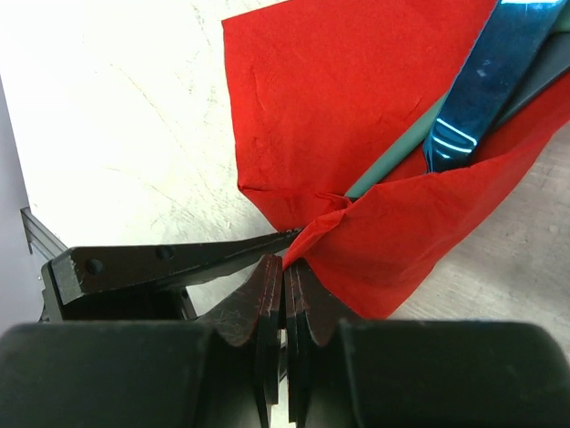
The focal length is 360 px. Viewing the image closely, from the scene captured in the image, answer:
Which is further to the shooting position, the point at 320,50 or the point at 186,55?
the point at 186,55

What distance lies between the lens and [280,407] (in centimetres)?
28.8

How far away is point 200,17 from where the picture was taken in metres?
0.219

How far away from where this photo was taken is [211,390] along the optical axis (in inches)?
1.49

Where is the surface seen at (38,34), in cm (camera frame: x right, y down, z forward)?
(-25.6, -18.7, 36.8)

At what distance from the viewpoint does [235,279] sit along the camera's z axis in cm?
27.6

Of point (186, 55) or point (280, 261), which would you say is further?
point (186, 55)

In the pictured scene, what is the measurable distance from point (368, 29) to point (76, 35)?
289 millimetres

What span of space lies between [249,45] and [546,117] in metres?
0.148

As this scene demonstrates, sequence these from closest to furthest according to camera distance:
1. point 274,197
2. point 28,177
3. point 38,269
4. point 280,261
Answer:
point 280,261, point 274,197, point 28,177, point 38,269

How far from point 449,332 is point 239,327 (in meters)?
0.049

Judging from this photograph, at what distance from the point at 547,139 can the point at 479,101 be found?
0.027m

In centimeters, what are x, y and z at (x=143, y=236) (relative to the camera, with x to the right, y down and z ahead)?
(-13.9, 2.2, 35.1)

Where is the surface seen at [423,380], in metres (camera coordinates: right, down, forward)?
(0.012, 0.014, 0.030)

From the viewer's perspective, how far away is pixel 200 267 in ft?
0.575

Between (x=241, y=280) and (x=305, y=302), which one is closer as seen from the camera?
(x=305, y=302)

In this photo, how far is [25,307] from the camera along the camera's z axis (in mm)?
670

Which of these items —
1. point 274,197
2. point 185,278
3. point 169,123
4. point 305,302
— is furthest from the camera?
point 169,123

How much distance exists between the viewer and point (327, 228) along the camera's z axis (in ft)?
0.460

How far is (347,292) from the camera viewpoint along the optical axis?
16.9cm

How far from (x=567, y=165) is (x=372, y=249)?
0.253ft

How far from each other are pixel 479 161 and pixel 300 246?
8.1 centimetres

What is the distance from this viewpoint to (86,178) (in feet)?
1.299
